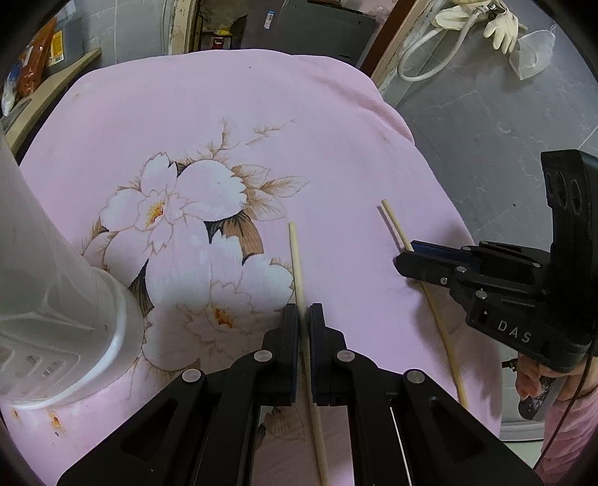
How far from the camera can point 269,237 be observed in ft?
0.449

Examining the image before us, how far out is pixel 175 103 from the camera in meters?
0.159

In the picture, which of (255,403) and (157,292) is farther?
(157,292)

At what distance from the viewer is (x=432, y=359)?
5.11 inches

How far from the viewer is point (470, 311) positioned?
0.302 ft

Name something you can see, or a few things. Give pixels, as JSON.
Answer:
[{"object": "tall white plastic utensil holder", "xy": [56, 292]}]

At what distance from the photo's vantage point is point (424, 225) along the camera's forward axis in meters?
0.181

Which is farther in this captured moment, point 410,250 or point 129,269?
point 410,250

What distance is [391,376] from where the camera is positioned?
6.9 cm

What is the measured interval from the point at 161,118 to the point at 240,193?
0.113 metres

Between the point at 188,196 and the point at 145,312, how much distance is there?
74mm

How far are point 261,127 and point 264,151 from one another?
0.031 metres

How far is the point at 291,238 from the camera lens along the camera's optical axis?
14.1 cm

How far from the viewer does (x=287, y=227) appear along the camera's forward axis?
0.472ft

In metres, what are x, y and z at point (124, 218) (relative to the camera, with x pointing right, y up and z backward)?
(-0.108, 0.020, -0.109)

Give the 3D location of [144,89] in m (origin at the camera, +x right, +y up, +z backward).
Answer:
(-0.168, 0.175, -0.156)

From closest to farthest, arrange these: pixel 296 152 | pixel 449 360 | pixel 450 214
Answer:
pixel 449 360 → pixel 296 152 → pixel 450 214

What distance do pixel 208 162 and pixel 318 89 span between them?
0.185m
